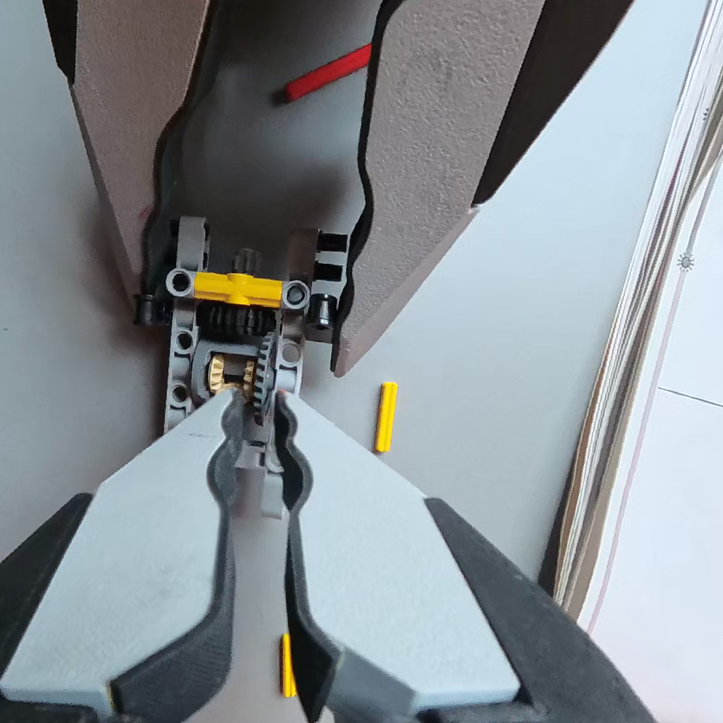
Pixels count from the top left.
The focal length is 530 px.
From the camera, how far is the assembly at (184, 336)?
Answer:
0.154 m
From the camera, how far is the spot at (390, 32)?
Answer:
0.105 m
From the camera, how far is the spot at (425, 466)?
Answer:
0.187 m
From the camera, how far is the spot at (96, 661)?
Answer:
0.056 m
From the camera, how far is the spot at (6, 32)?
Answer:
0.153 m
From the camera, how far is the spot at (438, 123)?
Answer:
0.114 m
